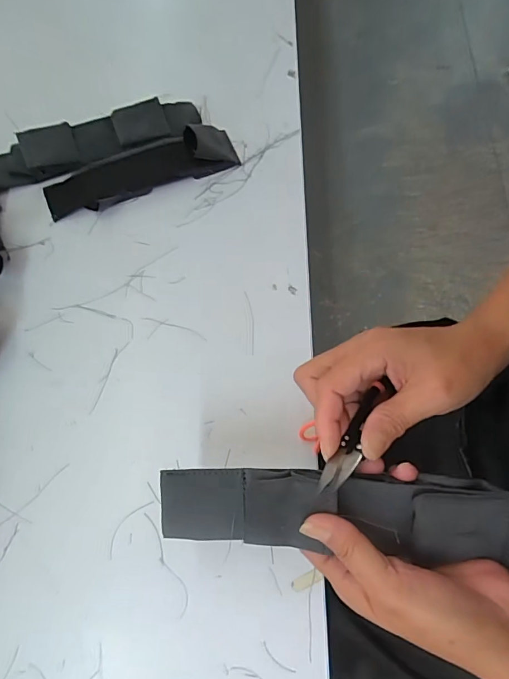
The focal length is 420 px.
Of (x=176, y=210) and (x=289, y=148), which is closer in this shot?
(x=176, y=210)

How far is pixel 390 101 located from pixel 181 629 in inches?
67.31

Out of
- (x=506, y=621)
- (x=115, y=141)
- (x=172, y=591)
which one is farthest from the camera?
(x=115, y=141)

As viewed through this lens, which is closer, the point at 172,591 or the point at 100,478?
the point at 172,591

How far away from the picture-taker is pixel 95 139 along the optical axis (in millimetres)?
456

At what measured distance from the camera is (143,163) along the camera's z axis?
0.441 meters

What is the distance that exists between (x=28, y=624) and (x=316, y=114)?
63.98 inches

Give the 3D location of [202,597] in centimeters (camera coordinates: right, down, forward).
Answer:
(-4.0, 19.8, 30.1)

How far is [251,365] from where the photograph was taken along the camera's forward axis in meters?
0.380

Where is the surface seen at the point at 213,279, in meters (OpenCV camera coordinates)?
(-0.041, -0.055, 0.415)

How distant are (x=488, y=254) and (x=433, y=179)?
28.8 cm

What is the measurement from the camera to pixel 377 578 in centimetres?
20.1

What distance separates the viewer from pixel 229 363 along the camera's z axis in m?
0.379

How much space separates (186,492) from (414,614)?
13.7 cm

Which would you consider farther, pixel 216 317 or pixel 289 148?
pixel 289 148

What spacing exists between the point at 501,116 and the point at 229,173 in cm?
144.9

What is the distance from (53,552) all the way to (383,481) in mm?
258

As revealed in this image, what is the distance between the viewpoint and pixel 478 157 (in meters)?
1.489

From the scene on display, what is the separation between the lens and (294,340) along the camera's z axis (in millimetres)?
390

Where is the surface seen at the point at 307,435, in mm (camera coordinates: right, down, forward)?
(43, 81, 348)

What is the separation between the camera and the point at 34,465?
12.95 inches

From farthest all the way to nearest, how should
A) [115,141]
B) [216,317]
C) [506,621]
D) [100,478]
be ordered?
[115,141] > [216,317] > [100,478] > [506,621]

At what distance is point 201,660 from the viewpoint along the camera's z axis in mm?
283
